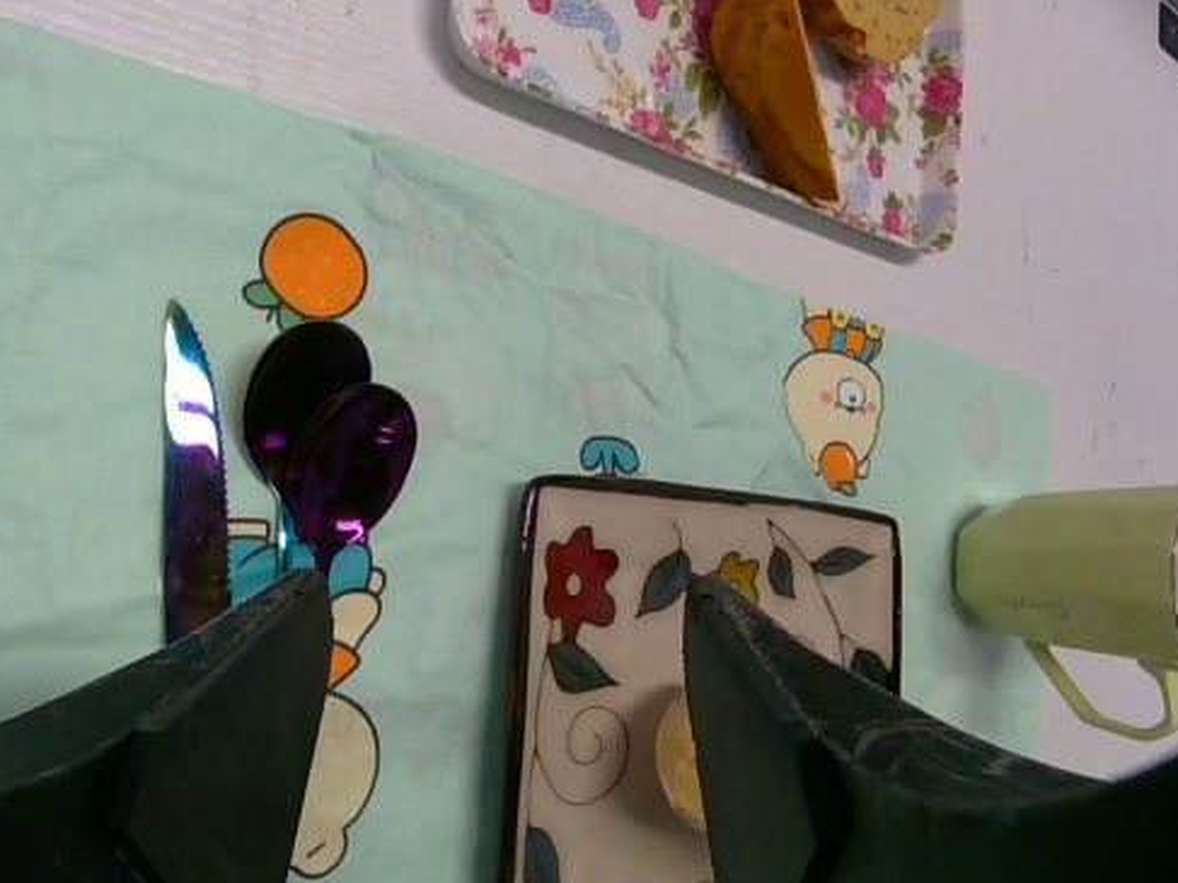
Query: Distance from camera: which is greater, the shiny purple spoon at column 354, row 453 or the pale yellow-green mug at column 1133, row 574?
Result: The pale yellow-green mug is further away.
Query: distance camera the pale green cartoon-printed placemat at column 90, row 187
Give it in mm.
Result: I'd estimate 268 millimeters.
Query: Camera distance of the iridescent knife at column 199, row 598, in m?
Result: Roughly 0.282 meters from the viewpoint.
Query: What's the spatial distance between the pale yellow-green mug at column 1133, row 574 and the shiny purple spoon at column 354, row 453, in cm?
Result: 34.5 centimeters or so.
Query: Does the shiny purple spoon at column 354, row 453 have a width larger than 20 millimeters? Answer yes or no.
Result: yes
